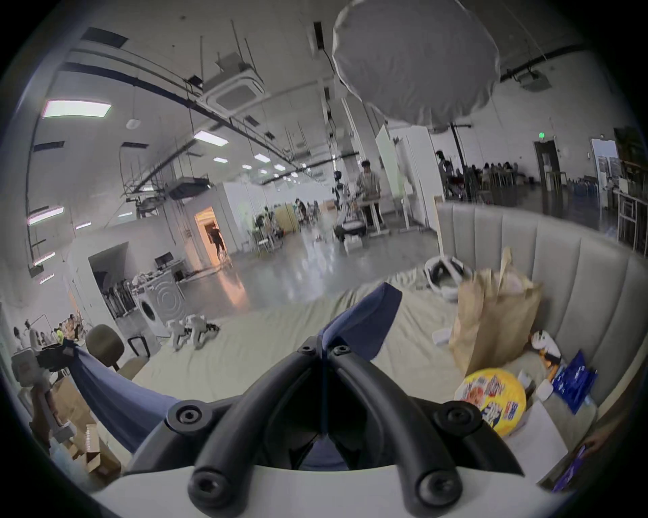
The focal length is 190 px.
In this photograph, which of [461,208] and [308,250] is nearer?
[461,208]

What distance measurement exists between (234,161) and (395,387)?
8.347m

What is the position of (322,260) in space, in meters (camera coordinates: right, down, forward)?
(-0.036, 0.024, 3.480)

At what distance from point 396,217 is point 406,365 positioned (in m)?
4.970

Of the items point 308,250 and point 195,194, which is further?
point 195,194

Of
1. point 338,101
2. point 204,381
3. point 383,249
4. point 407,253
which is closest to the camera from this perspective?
point 204,381

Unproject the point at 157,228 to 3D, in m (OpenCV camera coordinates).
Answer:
(-6.303, -1.175, 5.412)

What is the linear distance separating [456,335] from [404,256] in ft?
7.315

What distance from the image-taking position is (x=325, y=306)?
98.7cm

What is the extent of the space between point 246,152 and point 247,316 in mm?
7445

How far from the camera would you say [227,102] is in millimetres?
2283

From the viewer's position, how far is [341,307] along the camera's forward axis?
930mm

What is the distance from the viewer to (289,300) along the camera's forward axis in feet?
7.678

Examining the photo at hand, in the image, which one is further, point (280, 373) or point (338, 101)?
point (338, 101)

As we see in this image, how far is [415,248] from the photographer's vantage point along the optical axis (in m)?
2.616

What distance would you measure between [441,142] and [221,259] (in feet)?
29.441

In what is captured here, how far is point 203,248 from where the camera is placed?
6.747 metres

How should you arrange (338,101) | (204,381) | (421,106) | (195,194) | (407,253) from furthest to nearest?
(195,194) → (338,101) → (407,253) → (421,106) → (204,381)

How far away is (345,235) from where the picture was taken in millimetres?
4053

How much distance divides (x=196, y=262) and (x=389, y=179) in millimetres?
7490

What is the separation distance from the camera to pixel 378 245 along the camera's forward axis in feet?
10.792

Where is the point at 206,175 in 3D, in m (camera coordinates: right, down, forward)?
(-4.669, -3.333, 6.232)

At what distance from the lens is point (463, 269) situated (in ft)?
2.341
